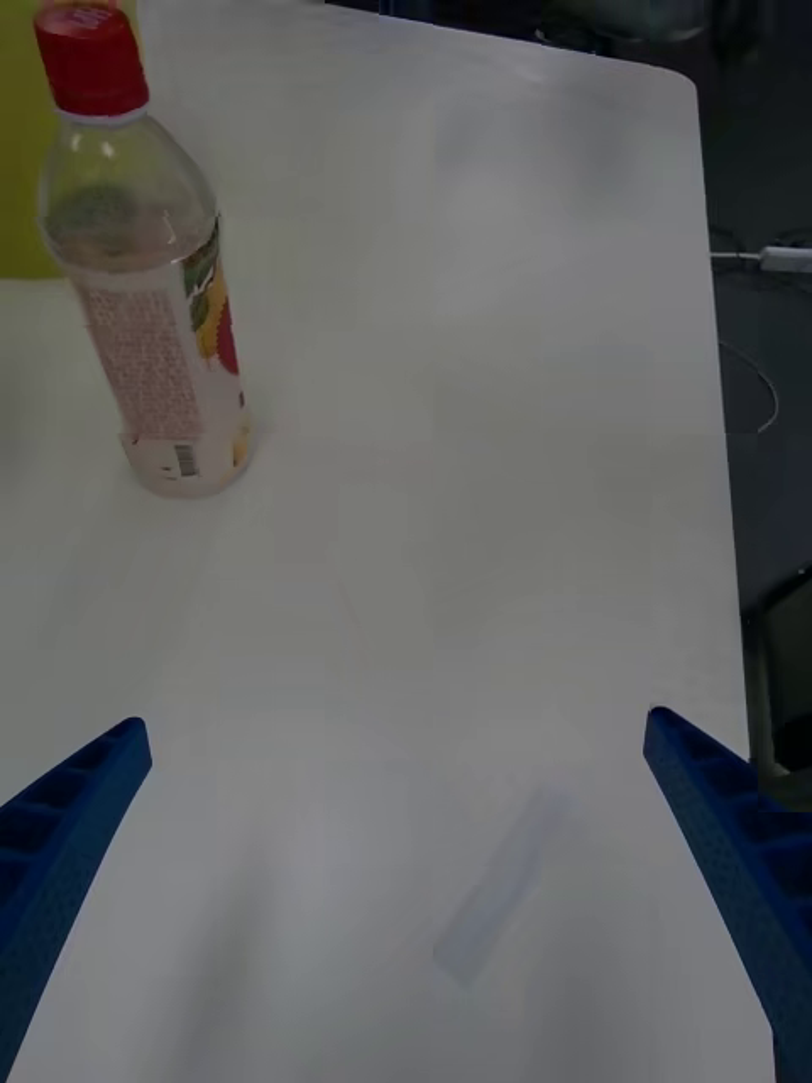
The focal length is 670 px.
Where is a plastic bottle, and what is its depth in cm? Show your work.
Position in the image: (151, 269)
Opposite edges: (64, 273), (219, 214)
Apparent size = √((219 − 64)² + (273 − 214)²) = 166 px
Real size ≈ 6.4 cm
Depth = focal length × real size ÷ apparent size = 670 × 6.4 ÷ 166 = 25.8 cm
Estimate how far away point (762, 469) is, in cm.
157.3
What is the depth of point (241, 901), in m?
0.263
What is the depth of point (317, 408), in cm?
40.7
